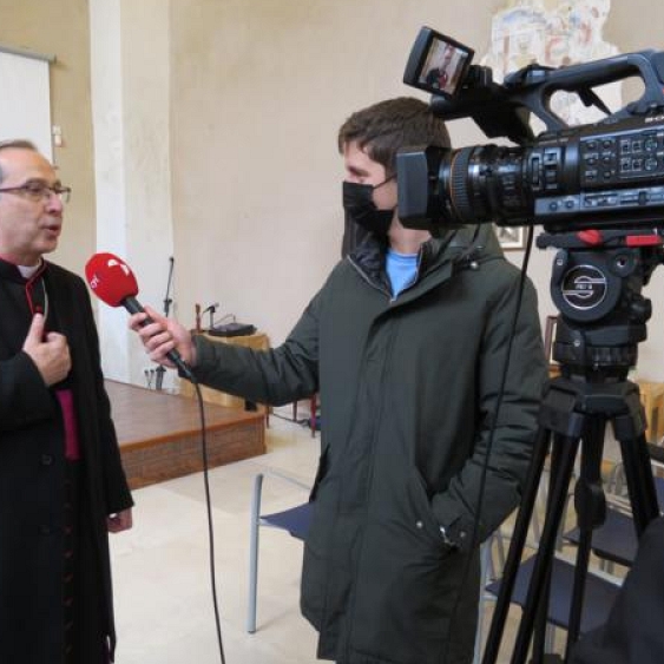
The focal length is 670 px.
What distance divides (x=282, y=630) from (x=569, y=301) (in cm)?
185

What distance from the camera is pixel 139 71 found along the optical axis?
18.5 ft

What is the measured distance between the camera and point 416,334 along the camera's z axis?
111 cm

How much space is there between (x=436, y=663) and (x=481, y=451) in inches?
13.8

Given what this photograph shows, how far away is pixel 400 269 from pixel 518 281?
0.20m

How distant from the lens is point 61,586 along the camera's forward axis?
1.32 metres

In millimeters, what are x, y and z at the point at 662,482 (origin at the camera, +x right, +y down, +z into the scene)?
(1020, 466, 2080)

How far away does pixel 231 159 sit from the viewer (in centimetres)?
540

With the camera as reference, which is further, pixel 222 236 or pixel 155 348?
pixel 222 236

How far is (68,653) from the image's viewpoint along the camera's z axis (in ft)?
4.52

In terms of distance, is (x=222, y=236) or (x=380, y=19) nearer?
(x=380, y=19)

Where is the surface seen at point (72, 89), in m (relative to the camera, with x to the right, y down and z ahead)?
(-2.19, -2.05, 5.69)

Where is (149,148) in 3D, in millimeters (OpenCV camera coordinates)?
(-1559, -1568, 5761)

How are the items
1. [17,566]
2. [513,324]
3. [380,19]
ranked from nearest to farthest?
[513,324] → [17,566] → [380,19]

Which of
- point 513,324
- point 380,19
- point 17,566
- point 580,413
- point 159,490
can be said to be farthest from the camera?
point 380,19

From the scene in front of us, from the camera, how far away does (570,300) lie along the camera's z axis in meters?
0.74

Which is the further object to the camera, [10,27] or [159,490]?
[10,27]

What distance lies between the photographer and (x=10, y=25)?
5.33 meters

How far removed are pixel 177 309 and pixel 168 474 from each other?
2620mm

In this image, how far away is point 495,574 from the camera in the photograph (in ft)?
7.97

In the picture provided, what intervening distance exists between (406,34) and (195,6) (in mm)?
2254

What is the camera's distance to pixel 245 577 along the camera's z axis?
8.37 feet

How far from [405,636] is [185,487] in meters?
2.59
